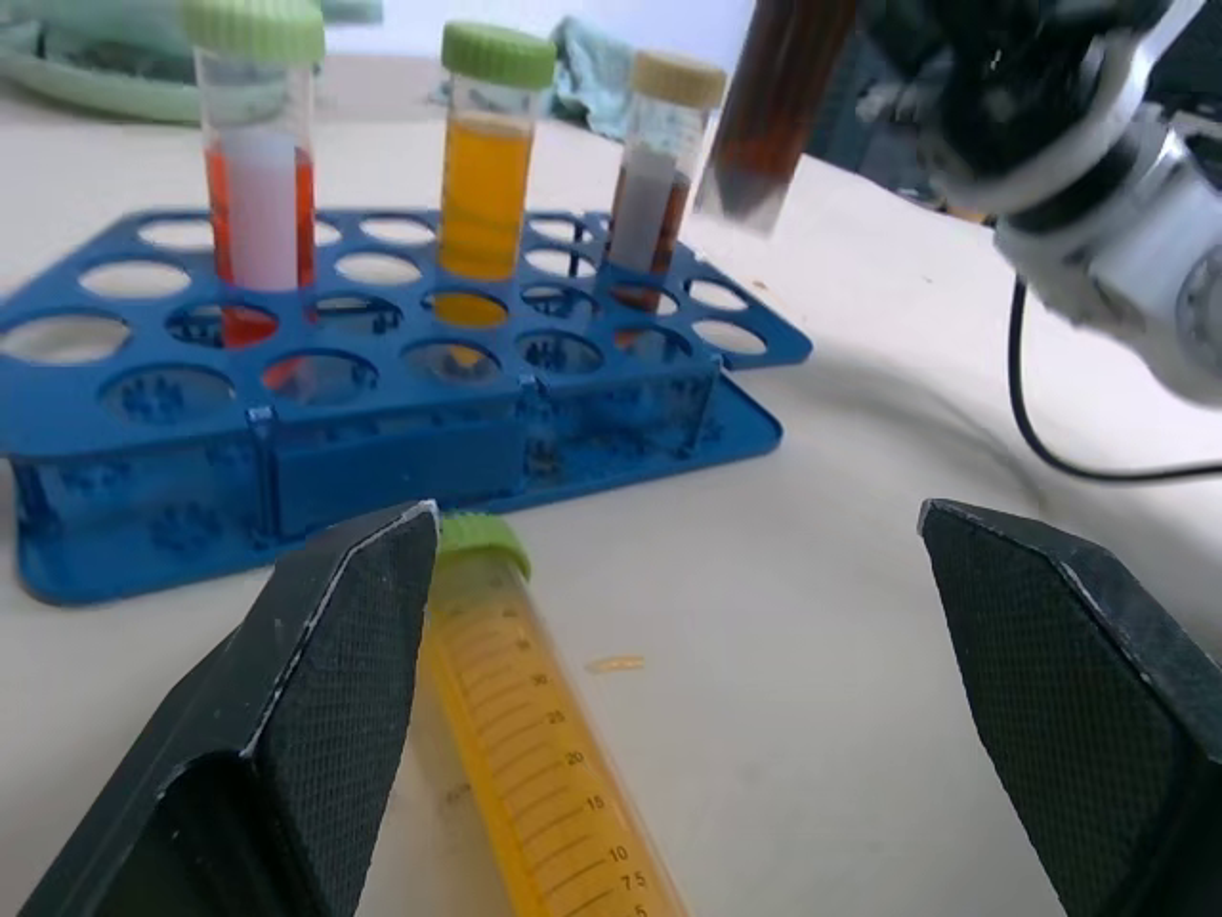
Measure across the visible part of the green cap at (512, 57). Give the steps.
Real size ≈ 3.2 cm
Opposite edges: (443, 44), (554, 66)
Apparent size = √((554 - 443)² + (66 - 44)²) = 113 px
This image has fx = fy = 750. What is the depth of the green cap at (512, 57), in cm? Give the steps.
Depth = focal length · real size / apparent size = 750 · 3.2 / 113 = 21.2 cm
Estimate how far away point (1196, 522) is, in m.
0.31
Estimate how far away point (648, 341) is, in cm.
25.1
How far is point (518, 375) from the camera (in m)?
0.21
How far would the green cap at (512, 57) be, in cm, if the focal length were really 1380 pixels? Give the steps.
Depth = focal length · real size / apparent size = 1380 · 3.2 / 113 = 39.1 cm
